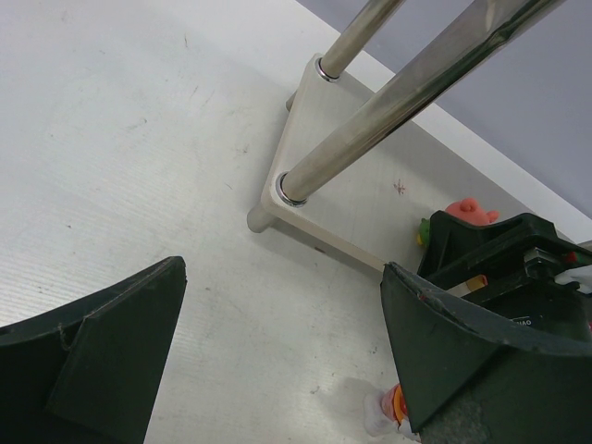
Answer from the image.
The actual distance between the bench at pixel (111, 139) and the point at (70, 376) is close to 10.7 inches.
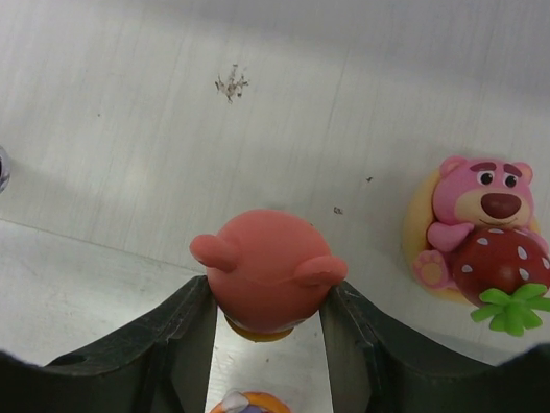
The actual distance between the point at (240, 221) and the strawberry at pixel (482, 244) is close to 3.3 inches.
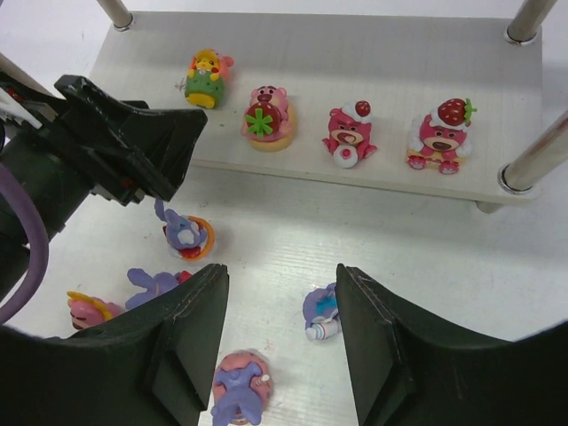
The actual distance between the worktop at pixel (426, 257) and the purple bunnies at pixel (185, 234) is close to 9.6 inches.
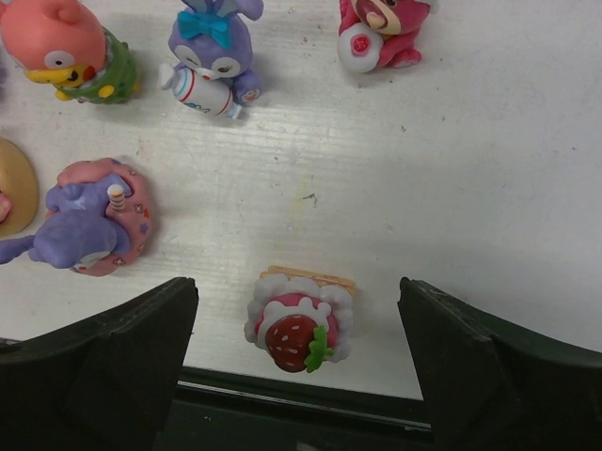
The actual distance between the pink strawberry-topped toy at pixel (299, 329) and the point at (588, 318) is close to 6.2 inches.
